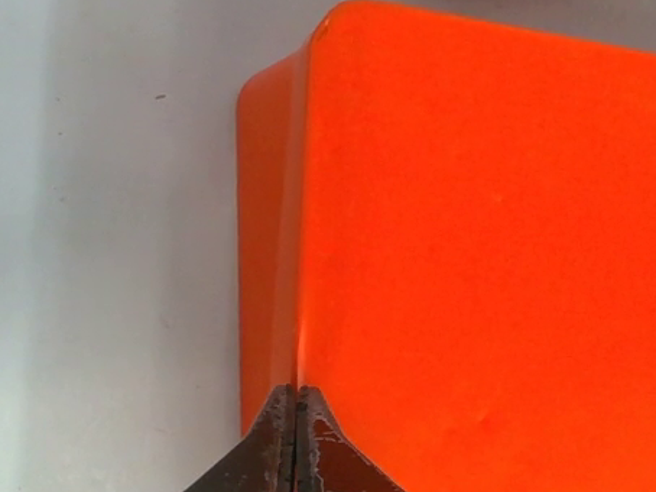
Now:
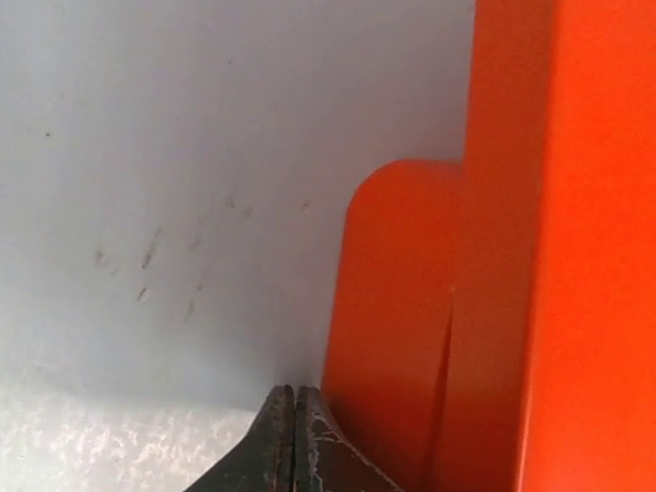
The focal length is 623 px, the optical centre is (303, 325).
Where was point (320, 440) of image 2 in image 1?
on the gripper
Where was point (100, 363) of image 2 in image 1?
[20, 3]
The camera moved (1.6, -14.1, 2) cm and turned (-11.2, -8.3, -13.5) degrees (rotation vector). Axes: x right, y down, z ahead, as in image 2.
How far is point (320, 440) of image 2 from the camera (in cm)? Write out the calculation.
Same point in image 1: it moves with the camera, so can't triangulate
Depth ≈ 10.6 cm
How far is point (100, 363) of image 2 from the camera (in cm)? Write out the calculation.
Same point in image 1: (20, 3)
Lens distortion: small
Corrected for the turn = (20, 3) rotated by (11.2, 8.3, 13.5) degrees = (194, -204)
Shift in y = -204 − 363 = -567 px
Pixels from centre = -204 − 325 = -529 px
Depth = (focal length × move down − pixels from centre × move ahead) ÷ shift = (623 × (-14.1) − (-529) × 2) ÷ (-567) = (-8784.3 − (-1058)) ÷ (-567) = -7726.3 ÷ (-567) = 13.6 cm
